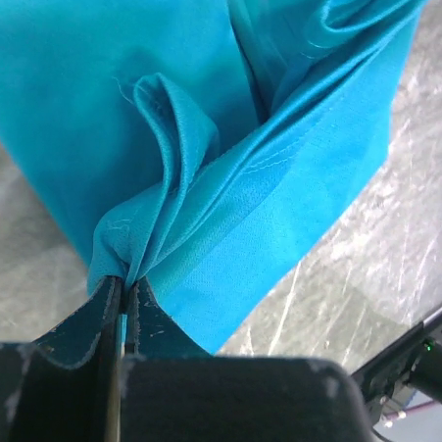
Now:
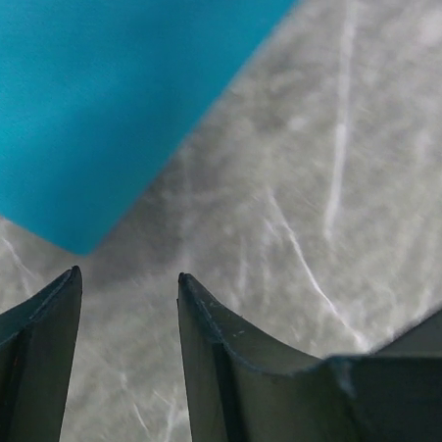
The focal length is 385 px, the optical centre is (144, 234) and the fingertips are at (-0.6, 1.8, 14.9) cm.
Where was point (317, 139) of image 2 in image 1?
[277, 301]
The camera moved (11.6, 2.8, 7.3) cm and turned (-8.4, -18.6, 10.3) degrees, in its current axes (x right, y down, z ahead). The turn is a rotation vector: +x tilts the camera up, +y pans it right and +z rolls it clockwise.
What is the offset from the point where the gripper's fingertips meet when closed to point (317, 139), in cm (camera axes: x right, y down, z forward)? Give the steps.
Match in image 1: (277, 301)
Lens distortion: small
With the camera's turn undone = (277, 301) rotated by (8.4, 18.6, -10.3) degrees = (445, 209)
Shift in x = 445 - 317 = 128 px
Pixels from centre = 445 - 144 = 301 px
Depth = (focal length * move right - pixels from centre * move ahead) / shift = (385 * 11.6 - 301 * 7.3) / 128 = (4466 - 2197.3) / 128 = 2268.7 / 128 = 17.7 cm
Right of the camera = (x - centre x) * depth / focal length = (317 - 144) * 17.7 / 385 = 8.0 cm
Down from the camera = (y - centre y) * depth / focal length = (139 - 234) * 17.7 / 385 = -4.4 cm
From the fingertips = (right, down, depth) - fingertips = (8.0, -4.4, 17.7) - (-0.6, 1.8, 14.9) = (8.6, -6.2, 2.8) cm
Between the fingers? no
